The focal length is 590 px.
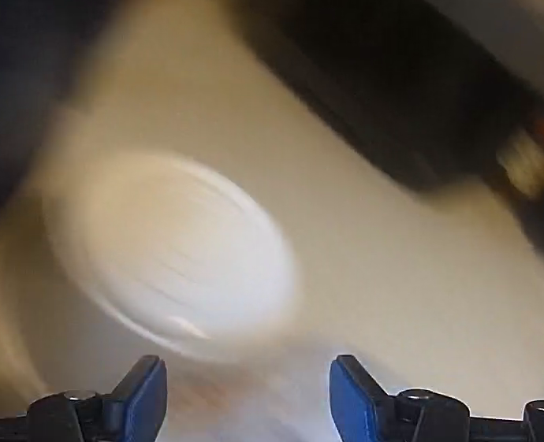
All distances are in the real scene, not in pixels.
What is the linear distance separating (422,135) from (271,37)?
19.9 cm

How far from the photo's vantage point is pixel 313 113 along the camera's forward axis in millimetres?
638

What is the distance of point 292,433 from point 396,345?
13.9 cm

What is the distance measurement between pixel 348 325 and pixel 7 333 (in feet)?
0.778

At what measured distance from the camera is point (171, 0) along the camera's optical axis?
0.648 m

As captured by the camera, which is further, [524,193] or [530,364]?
[524,193]

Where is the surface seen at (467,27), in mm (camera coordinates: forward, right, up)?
(500, 181, 178)

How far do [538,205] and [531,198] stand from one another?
0.019 meters

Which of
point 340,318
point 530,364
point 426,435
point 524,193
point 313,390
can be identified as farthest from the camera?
point 524,193

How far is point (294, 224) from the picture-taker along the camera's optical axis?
0.471m

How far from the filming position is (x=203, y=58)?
610 mm

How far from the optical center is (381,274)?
1.587 feet

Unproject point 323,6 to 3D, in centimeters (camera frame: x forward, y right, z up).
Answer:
(58.0, 5.5, 22.1)

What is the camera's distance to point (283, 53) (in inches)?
24.47

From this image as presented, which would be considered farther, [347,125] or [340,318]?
[347,125]

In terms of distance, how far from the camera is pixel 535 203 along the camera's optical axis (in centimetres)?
74.7

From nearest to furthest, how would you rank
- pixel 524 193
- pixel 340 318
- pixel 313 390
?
pixel 313 390, pixel 340 318, pixel 524 193

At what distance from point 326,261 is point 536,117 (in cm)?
27.8

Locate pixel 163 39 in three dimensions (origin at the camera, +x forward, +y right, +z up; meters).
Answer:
(0.600, -0.114, 0.195)

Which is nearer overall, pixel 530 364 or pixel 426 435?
pixel 426 435

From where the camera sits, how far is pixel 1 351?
264mm

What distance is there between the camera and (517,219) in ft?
2.489

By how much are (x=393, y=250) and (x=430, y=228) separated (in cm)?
9.3
